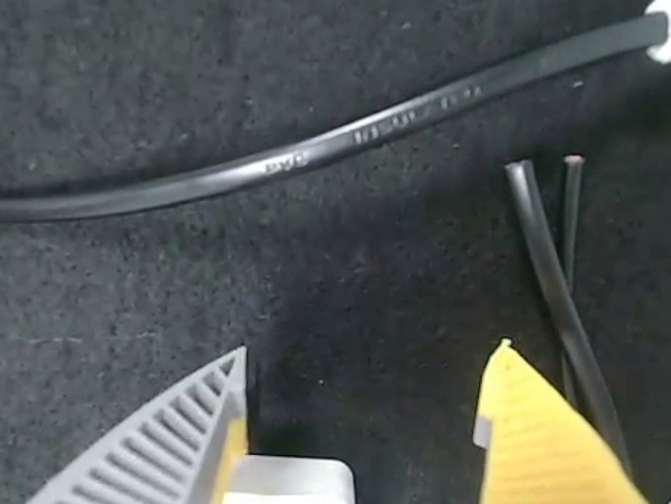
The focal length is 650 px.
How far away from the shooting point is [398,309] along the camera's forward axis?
0.426 feet

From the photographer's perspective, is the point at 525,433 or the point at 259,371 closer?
the point at 525,433

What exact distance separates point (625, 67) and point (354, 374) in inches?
3.00

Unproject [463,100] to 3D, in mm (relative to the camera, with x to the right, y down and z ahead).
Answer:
(19, -22, 98)

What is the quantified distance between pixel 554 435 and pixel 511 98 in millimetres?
60

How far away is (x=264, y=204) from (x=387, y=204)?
0.02 m

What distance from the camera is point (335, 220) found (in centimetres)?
12.6

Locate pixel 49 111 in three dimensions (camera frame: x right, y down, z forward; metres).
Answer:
(-0.053, -0.026, 0.120)

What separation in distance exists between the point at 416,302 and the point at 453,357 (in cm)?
1.4

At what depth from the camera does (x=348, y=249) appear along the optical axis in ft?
0.42

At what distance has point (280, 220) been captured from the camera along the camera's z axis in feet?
0.41

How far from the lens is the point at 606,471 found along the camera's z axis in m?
0.09

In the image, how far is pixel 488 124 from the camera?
0.410 feet

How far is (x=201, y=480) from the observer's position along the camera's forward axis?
3.62 inches

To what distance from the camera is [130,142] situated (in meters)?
0.12

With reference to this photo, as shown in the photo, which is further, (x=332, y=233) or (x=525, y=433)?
(x=332, y=233)

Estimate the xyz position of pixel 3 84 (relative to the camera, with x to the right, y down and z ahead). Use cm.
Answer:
(-6.2, -3.1, 11.9)

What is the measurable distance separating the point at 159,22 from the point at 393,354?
7.7cm

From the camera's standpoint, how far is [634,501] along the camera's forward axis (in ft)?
0.29

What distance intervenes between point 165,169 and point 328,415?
0.06 metres
